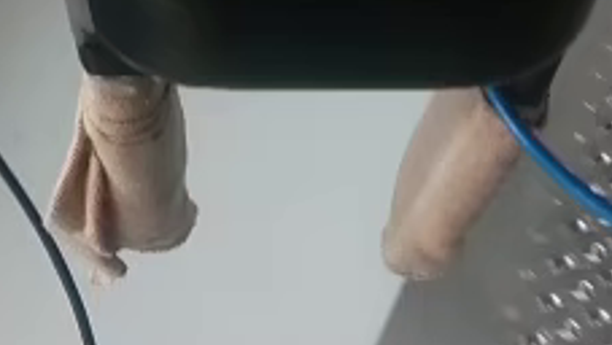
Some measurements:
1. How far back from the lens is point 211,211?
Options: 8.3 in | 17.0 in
17.0 in
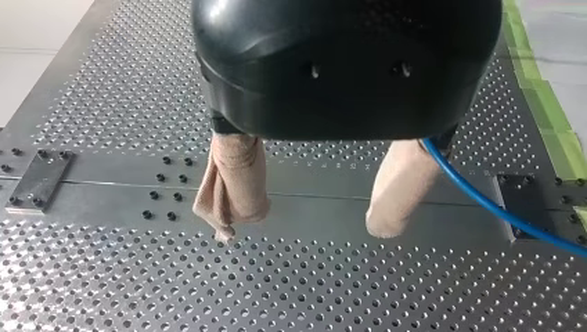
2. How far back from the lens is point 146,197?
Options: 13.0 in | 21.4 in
21.4 in
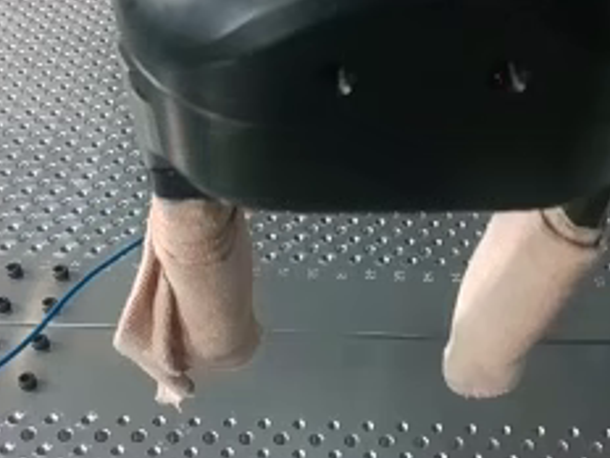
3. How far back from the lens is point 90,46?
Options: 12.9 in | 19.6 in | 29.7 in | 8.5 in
29.7 in
